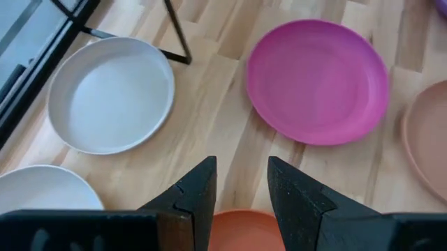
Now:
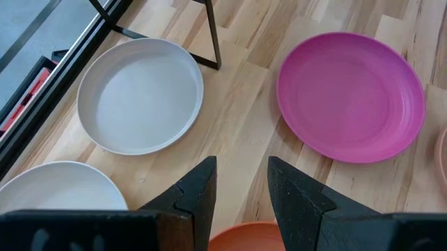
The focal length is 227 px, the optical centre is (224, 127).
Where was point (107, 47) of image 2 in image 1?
[76, 48]
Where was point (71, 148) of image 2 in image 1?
[44, 153]
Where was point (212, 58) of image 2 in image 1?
[182, 54]
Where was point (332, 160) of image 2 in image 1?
[304, 145]
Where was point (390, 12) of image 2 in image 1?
out of view
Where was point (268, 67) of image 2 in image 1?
[239, 58]
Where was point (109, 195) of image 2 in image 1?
[84, 196]
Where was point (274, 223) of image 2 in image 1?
[249, 210]
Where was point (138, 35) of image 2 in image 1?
[107, 35]
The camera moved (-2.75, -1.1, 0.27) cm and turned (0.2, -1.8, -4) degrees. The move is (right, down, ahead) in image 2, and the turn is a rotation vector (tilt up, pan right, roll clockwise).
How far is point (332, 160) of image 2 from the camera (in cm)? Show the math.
In image 1: (304, 145)
Lens distortion: small
Without the rotation = (304, 145) rotated by (-0.2, 1.8, 4) degrees = (311, 152)
Parallax in x = 311 - 332 = -21 px
Pixels from centre = 311 - 224 = 87 px
Depth = (focal length * move right - pixels from centre * move ahead) / parallax = (227 * (-2.75) - 87 * 0.27) / (-21) = (-624.25 - 23.49) / (-21) = -647.74 / (-21) = 30.8 cm
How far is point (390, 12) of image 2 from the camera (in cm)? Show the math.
In image 1: out of view, so can't triangulate
Estimated depth ≈ 37.5 cm
